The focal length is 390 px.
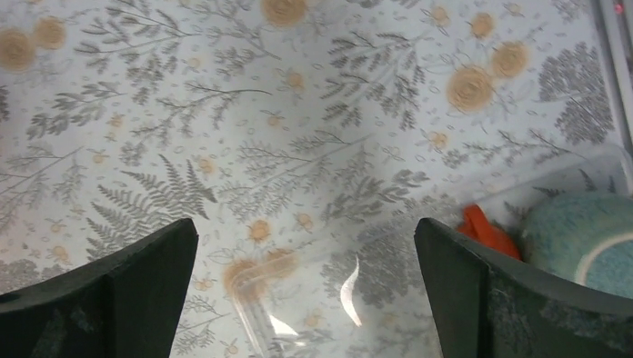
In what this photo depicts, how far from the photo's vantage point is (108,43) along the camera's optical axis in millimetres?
360

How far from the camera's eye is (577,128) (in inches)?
13.97

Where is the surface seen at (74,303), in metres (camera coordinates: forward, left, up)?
(0.074, 0.047, -0.024)

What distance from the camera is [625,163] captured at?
0.357 metres

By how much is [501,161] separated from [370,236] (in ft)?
0.455

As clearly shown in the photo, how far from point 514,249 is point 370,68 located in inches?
7.95

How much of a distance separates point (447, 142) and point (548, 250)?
12.1 cm

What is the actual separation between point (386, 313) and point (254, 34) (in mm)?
294

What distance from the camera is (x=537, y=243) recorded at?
0.316 meters

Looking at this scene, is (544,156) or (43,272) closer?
(544,156)

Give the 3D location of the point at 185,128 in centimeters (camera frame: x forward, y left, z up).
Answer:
(37.0, 12.4, 4.8)

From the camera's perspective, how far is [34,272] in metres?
0.402

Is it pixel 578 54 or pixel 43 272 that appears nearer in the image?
pixel 578 54

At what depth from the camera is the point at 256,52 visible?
356mm

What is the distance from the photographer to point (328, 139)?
366 millimetres

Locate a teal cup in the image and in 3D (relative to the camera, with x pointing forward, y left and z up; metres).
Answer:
(609, 247), at (0.282, -0.209, -0.049)

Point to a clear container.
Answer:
[327, 302]

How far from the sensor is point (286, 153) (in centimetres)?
37.0
